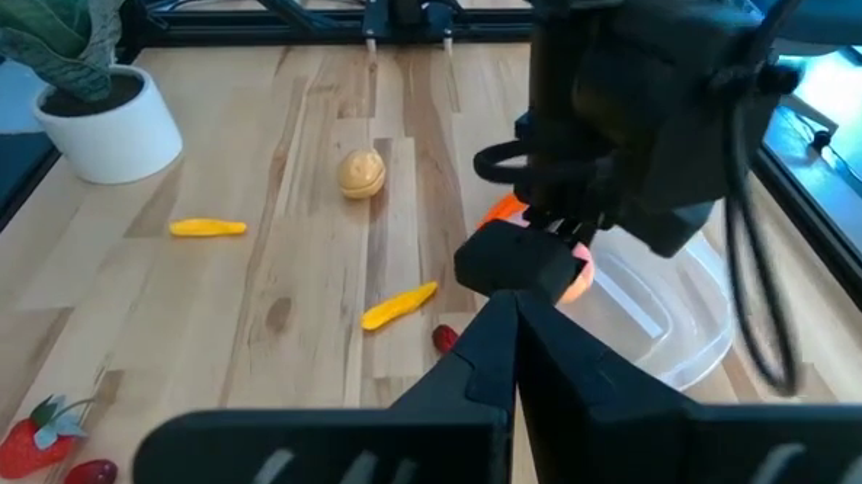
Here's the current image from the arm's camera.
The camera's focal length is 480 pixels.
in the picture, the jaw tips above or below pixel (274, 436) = Above.
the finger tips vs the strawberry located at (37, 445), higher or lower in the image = Higher.
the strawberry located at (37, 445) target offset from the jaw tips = Left: 26.5 centimeters / down: 15.7 centimeters / forward: 11.6 centimeters.
